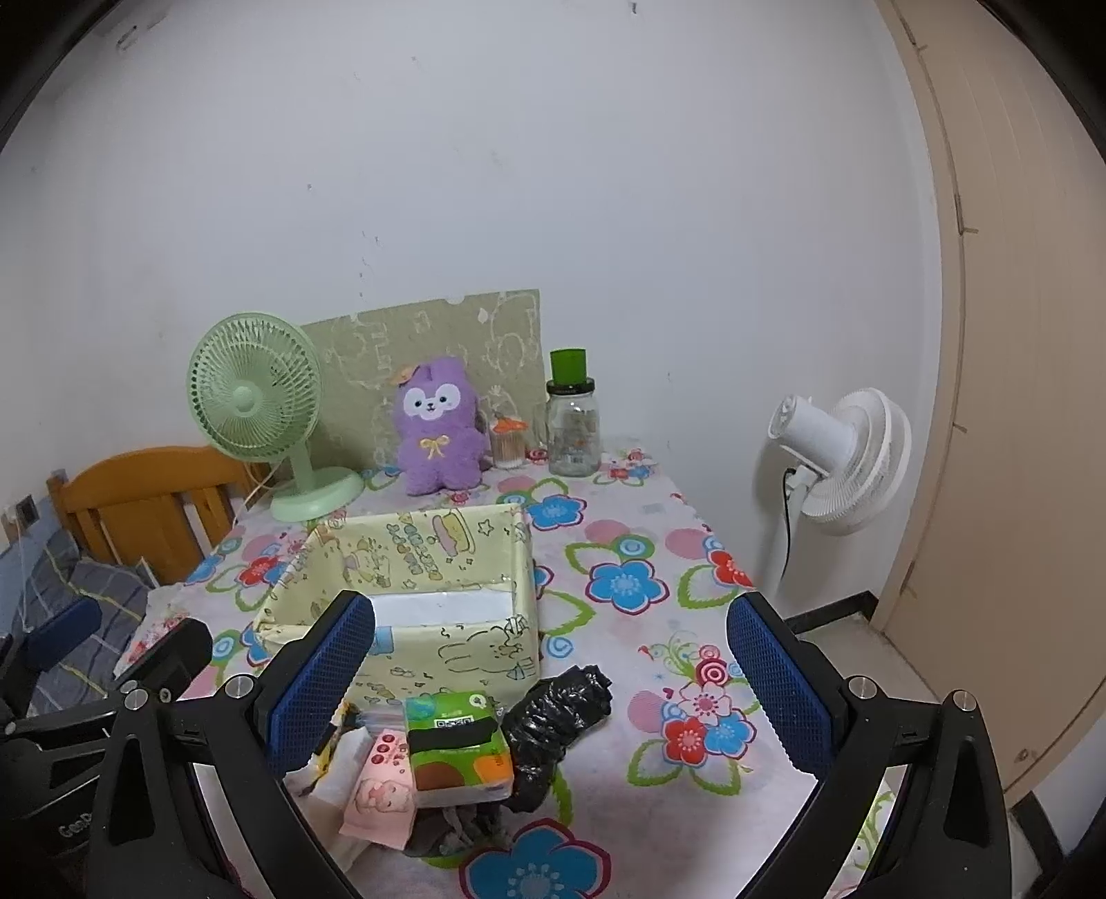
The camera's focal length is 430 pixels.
measured depth of the green lid - 22.7 inches
width across the purple plush toy - 4.8 inches
camera-to-purple plush toy distance - 23.8 inches
